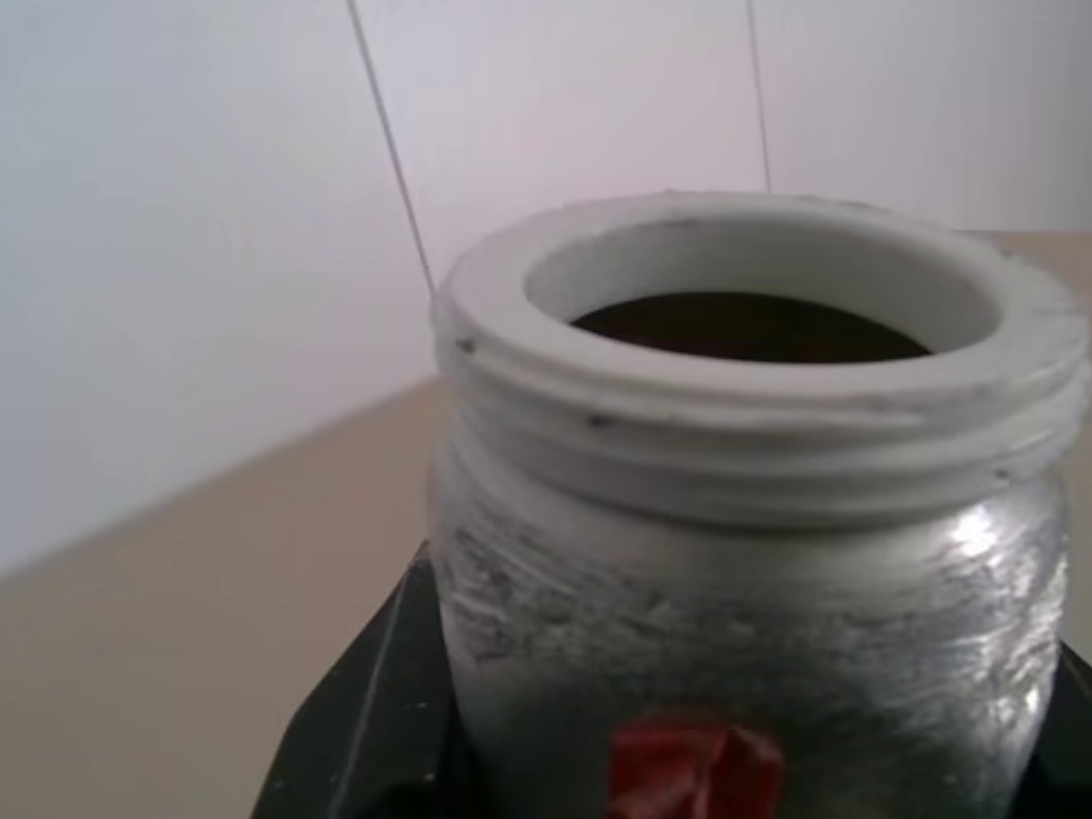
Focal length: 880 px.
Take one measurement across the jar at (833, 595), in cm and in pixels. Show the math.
Actual size: about 4.3 cm
Opposite edges: (442, 590), (1062, 598)
Apparent size = sqrt((1062 - 442)^2 + (598 - 590)^2) = 620 px
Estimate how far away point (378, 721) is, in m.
0.062
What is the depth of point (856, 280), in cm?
6.6
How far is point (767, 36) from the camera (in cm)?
85.1
